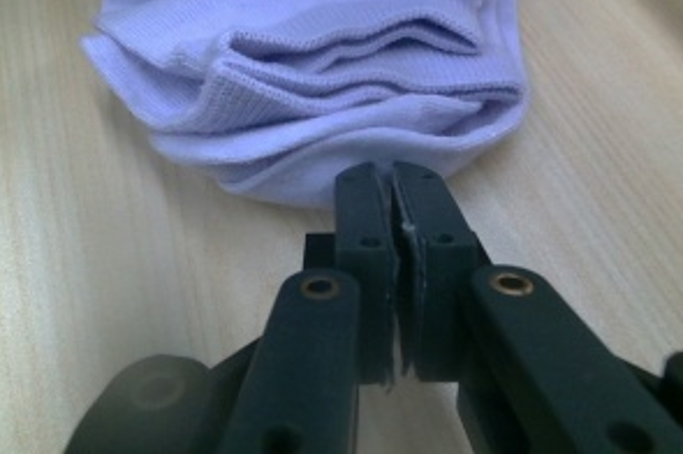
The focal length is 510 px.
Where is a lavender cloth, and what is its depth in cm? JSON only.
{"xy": [304, 47], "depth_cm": 9.0}
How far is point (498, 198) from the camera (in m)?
0.12
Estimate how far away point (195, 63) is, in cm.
9.3
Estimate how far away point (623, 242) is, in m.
0.11
